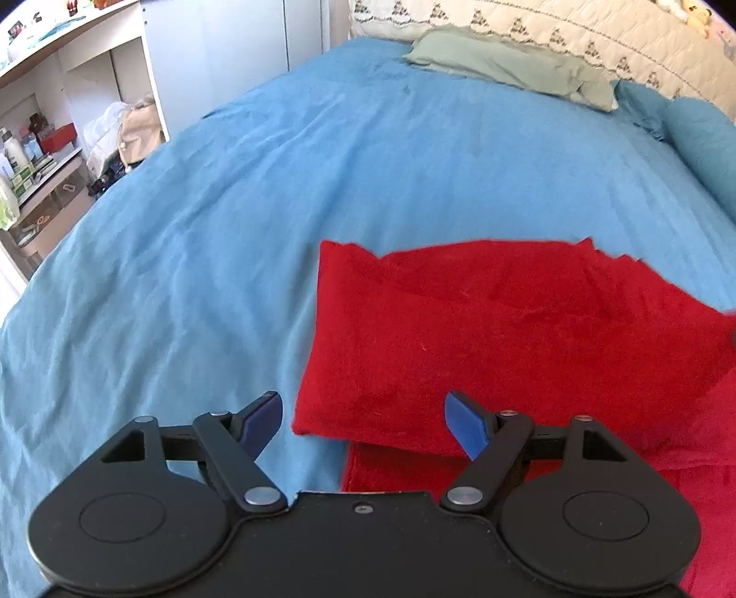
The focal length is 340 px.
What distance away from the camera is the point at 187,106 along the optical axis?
586mm

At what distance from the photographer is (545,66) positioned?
0.671 m

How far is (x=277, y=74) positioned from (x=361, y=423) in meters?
1.140

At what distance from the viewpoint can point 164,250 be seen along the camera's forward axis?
27.0cm

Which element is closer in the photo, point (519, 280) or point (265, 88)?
point (519, 280)

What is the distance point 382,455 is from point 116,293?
0.253 m

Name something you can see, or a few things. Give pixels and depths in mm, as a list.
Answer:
- red garment [506,331]: 202 mm
- green pillow [511,64]: 693 mm

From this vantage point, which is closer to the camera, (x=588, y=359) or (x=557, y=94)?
(x=588, y=359)

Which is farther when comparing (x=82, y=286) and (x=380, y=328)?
(x=82, y=286)

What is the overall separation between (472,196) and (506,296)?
146mm

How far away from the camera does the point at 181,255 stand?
10.52 inches

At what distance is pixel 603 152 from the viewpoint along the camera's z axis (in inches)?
19.00

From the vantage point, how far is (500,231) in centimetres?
30.5

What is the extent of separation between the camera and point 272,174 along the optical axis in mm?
348

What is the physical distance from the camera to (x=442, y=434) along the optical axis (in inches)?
6.55

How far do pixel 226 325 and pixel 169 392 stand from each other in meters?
0.062

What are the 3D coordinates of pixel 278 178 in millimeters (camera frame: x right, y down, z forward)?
(-95, -154, 341)

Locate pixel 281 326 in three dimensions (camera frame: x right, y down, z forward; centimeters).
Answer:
(-5.8, 0.4, 22.9)
